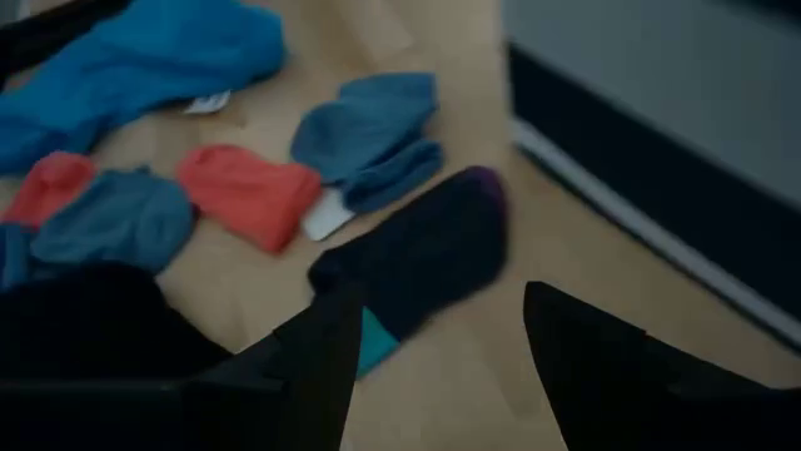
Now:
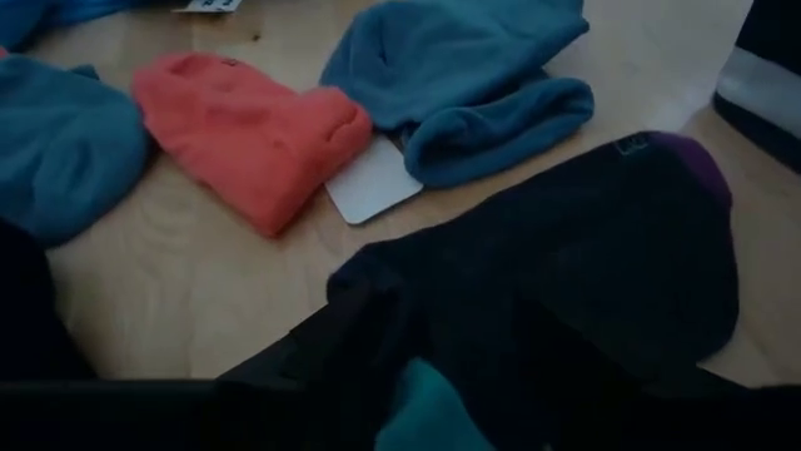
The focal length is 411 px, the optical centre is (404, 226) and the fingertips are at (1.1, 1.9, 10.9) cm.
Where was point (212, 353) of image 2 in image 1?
[254, 320]
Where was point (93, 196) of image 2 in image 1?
[170, 244]
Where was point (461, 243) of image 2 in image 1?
[374, 242]
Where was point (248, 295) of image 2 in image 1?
[265, 287]
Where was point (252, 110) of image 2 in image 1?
[252, 182]
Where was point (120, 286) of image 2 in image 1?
[196, 291]
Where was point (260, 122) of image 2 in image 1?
[258, 189]
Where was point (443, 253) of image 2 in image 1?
[365, 249]
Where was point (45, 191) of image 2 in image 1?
[144, 245]
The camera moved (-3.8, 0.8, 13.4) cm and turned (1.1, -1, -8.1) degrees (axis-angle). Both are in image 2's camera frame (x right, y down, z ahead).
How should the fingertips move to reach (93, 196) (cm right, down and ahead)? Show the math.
Same point in image 1: (170, 244)
Lens distortion: small
With the camera's turn undone = (170, 244) rotated by (-1.1, 1, 8.1) degrees = (179, 219)
Parallax in x = 179 − 93 = 86 px
Pixels from centre = 179 − 404 = -225 px
Depth = (focal length × move right − pixels from centre × move ahead) / parallax = (411 × (-3.8) − (-225) × 13.4) / 86 = (-1561.8 − (-3015)) / 86 = 1453.2 / 86 = 16.9 cm
Right of the camera ≈ -13.0 cm
Down from the camera ≈ -1.3 cm
Offset = (right, down, depth) − fingertips = (-13.0, -1.3, 16.9) − (1.1, 1.9, 10.9) = (-14.1, -3.2, 6.0) cm
Between the fingers? no
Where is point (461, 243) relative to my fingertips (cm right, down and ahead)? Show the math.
Same point in image 1: (374, 242)
Lens distortion: small
With the camera's turn undone = (374, 242) rotated by (-1.1, 1, 8.1) degrees = (379, 246)
Parallax in x = 379 − 461 = -82 px
Pixels from centre = 379 − 404 = -25 px
Depth = (focal length × move right − pixels from centre × move ahead) / parallax = (411 × (-3.8) − (-25) × 13.4) / (-82) = (-1561.8 − (-335)) / (-82) = -1226.8 / (-82) = 15.0 cm
Right of the camera = (x − centre x) × depth / focal length = (461 − 404) × 15.0 / 411 = 2.1 cm
Down from the camera = (y − centre y) × depth / focal length = (243 − 226) × 15.0 / 411 = 0.6 cm
Offset = (right, down, depth) − fingertips = (2.1, 0.6, 15.0) − (1.1, 1.9, 10.9) = (1.0, -1.3, 4.1) cm
Between the fingers? no
